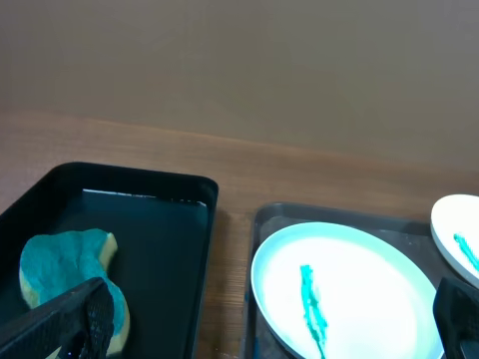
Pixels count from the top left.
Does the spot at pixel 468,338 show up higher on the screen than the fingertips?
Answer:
No.
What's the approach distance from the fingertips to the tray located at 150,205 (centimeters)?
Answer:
26.5
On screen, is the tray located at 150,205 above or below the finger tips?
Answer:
Above.
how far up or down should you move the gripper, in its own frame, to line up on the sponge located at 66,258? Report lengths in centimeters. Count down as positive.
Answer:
10.1
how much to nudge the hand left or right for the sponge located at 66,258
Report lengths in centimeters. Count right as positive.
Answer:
-17.0
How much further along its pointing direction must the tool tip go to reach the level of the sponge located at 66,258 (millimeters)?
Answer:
137
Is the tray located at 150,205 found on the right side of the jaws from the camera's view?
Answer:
No.
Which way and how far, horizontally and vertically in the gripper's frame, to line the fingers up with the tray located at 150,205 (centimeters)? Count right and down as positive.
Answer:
(-14.9, 12.6)
